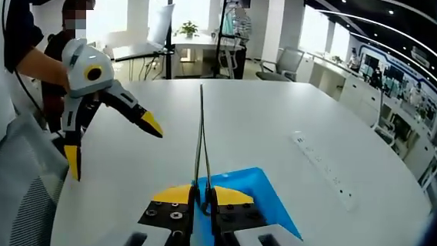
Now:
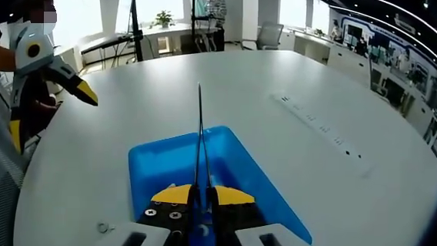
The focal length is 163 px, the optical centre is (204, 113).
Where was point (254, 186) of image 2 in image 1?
[272, 210]
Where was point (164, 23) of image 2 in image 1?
[189, 33]
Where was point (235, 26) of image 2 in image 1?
[257, 44]
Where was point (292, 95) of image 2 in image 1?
[306, 135]
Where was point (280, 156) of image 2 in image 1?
[290, 190]
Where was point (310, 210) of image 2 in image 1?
[305, 230]
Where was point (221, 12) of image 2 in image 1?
[246, 31]
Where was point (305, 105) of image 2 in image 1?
[315, 146]
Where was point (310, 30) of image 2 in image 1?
[328, 56]
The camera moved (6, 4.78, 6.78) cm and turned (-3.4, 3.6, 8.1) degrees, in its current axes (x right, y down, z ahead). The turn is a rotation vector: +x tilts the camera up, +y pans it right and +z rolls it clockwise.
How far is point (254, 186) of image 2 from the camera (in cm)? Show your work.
Same point in image 1: (272, 210)
Lens distortion: too large to triangulate
Estimated depth ≈ 15.1 cm
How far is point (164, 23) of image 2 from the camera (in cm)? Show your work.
Same point in image 1: (189, 33)
Lens distortion: too large to triangulate
Estimated depth ≈ 265.8 cm
